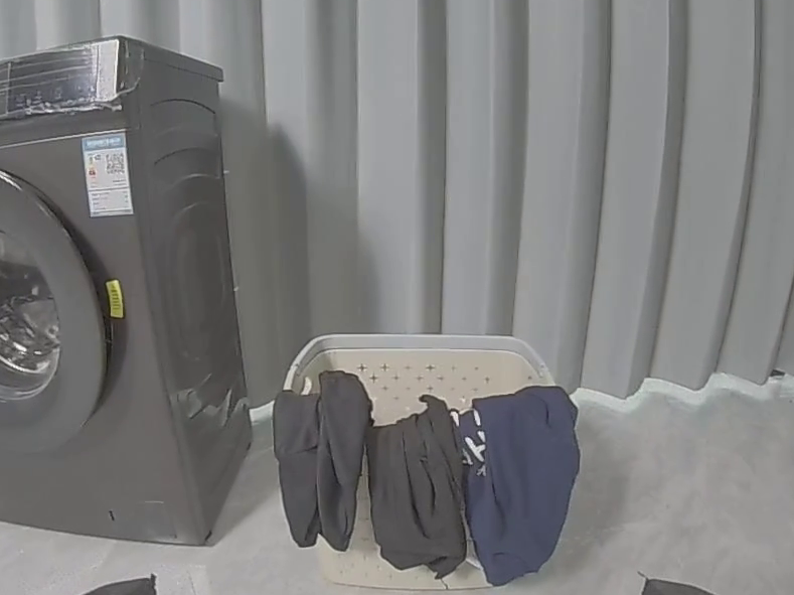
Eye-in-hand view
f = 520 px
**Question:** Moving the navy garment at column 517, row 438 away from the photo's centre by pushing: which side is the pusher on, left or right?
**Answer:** Left

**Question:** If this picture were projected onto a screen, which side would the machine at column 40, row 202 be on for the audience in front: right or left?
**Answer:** Left

